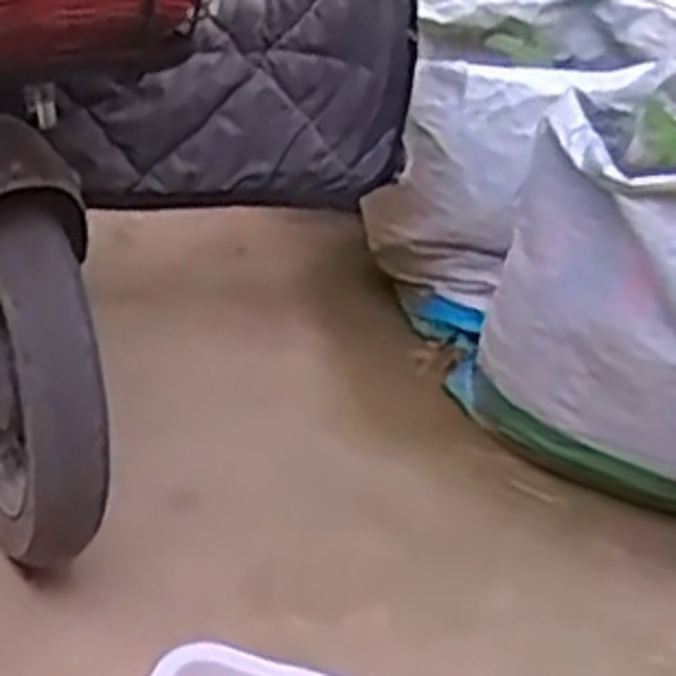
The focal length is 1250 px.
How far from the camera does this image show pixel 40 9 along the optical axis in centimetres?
87.1

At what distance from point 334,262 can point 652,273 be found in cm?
71.3

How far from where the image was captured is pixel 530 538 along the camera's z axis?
53.05 inches

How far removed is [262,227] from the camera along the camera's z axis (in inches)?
74.18

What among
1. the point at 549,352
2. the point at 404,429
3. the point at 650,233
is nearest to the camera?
the point at 650,233

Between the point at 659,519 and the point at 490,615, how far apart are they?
22.6 cm

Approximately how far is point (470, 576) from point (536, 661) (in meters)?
0.118

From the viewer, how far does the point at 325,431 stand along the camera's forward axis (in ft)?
4.989

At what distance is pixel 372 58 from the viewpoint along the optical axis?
1418 millimetres

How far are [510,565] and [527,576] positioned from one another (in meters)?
0.022

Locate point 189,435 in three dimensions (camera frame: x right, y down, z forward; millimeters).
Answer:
(-176, 116, 1482)

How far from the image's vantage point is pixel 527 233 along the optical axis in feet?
4.482

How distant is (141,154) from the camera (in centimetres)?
140.3

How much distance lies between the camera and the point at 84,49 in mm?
892

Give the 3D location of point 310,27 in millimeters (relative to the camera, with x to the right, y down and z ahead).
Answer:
(-31, -349, 1395)

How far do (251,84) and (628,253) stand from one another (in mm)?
473

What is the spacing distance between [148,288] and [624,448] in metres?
0.730

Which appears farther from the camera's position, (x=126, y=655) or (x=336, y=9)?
(x=336, y=9)

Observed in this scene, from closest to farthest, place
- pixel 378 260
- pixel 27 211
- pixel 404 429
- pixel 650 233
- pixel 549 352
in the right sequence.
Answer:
pixel 27 211 → pixel 650 233 → pixel 549 352 → pixel 404 429 → pixel 378 260

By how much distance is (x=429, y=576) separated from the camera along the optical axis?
4.235 feet

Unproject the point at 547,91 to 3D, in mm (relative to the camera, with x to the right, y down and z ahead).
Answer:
(245, -290, 1480)

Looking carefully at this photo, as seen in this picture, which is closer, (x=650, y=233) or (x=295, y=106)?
(x=650, y=233)

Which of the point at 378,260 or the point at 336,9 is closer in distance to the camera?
the point at 336,9
